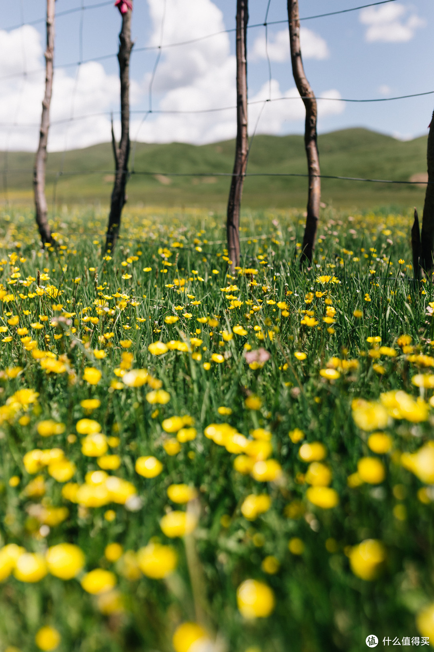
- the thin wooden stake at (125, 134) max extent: 1.20 metres.
